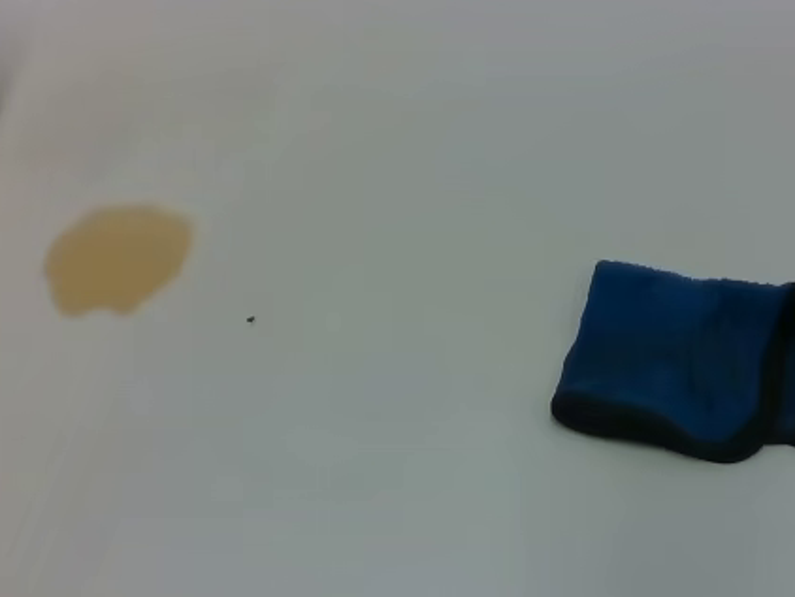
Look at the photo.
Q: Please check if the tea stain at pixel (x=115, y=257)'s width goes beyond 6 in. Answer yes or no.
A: No.
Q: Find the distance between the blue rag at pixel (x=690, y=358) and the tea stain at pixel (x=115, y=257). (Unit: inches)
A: 12.2 in.
